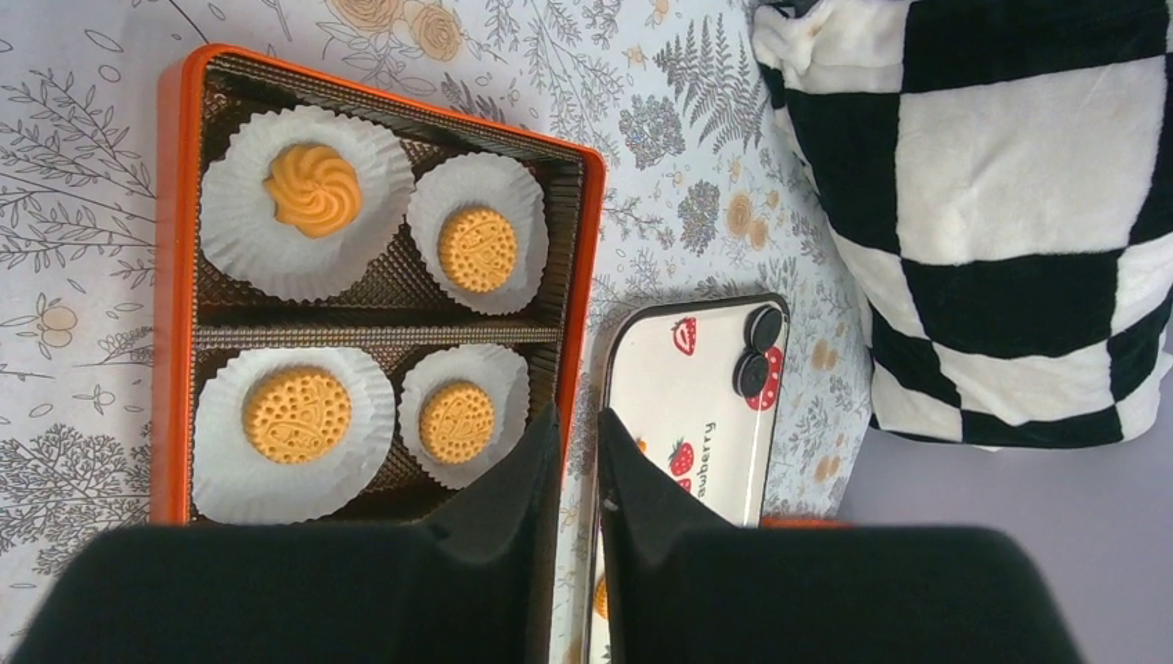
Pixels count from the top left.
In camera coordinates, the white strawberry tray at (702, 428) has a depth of 56.3 centimetres.
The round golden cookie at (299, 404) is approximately 4.8 centimetres in width.
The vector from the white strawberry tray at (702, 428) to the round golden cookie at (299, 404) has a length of 37.5 centimetres.
